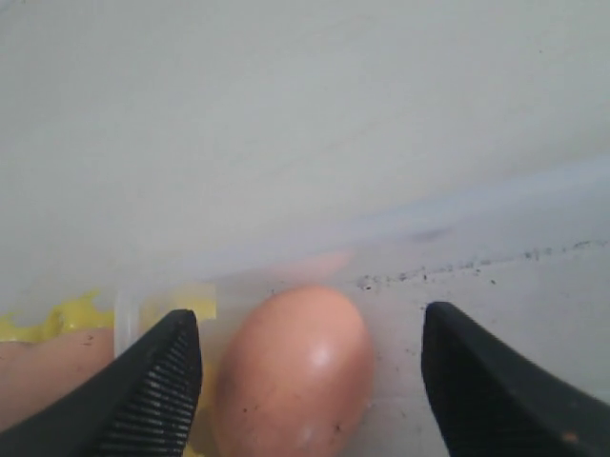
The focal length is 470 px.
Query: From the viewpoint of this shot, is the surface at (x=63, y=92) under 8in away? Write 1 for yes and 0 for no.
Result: 0
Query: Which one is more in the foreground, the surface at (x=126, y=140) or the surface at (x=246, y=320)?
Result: the surface at (x=246, y=320)
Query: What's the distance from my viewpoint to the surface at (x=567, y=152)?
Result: roughly 5.4in
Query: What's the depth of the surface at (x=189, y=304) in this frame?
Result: roughly 5.9in
